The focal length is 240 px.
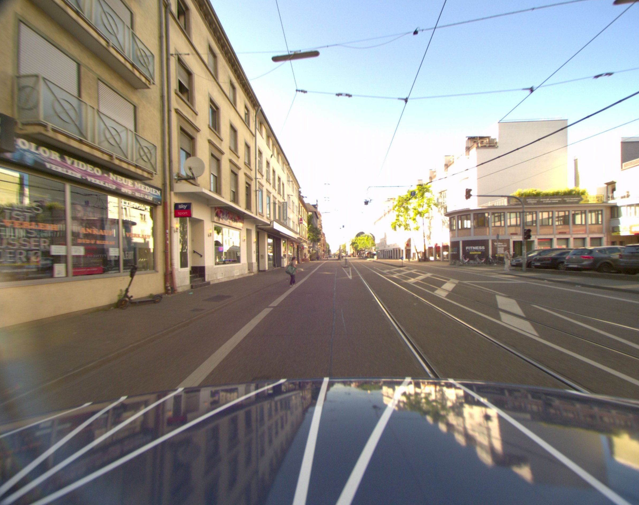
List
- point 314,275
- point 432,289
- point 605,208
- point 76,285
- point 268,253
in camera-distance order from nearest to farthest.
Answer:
point 76,285 < point 432,289 < point 314,275 < point 268,253 < point 605,208

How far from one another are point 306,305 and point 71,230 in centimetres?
656

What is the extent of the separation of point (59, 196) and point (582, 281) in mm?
21776

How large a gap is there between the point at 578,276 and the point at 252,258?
20313mm

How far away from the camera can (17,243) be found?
17.3ft

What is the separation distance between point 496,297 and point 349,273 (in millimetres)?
13645

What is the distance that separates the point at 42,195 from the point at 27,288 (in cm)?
232

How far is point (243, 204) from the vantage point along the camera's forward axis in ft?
54.7

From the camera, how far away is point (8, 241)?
5.10 m

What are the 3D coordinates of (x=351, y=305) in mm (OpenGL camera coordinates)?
(1090, -1811, -8272)

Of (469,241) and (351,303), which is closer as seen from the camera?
(351,303)

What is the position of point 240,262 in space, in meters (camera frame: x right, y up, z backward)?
(-5.10, -0.66, -15.86)

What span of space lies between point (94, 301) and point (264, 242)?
15661 millimetres

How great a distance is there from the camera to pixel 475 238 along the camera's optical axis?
27323 mm

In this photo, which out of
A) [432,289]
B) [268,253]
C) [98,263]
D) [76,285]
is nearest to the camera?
[76,285]

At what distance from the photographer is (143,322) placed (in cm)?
614

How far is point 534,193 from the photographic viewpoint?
2705 centimetres

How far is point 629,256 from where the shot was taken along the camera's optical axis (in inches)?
453

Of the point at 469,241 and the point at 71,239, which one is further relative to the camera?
the point at 469,241

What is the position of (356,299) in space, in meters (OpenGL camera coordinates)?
(1.42, -1.81, -9.19)

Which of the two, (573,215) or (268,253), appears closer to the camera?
(268,253)

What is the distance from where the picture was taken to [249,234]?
1828 centimetres

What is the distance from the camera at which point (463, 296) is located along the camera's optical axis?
375 inches
